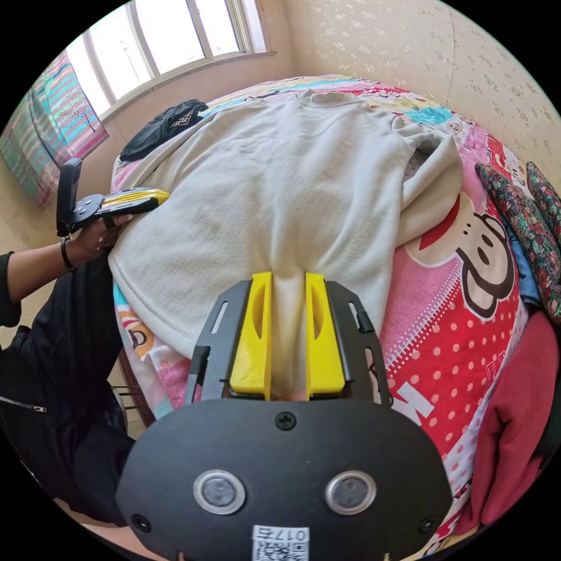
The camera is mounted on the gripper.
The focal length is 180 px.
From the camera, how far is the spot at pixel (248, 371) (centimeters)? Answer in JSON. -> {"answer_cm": 6.4}
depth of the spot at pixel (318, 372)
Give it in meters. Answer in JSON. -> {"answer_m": 0.063}
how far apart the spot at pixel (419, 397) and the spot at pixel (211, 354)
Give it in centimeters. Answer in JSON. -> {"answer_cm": 14.9}
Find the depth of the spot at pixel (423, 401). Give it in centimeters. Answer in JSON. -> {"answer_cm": 9.0}
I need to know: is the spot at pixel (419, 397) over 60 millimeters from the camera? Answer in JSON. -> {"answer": true}
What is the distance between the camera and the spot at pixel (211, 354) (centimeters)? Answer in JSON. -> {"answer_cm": 7.0}
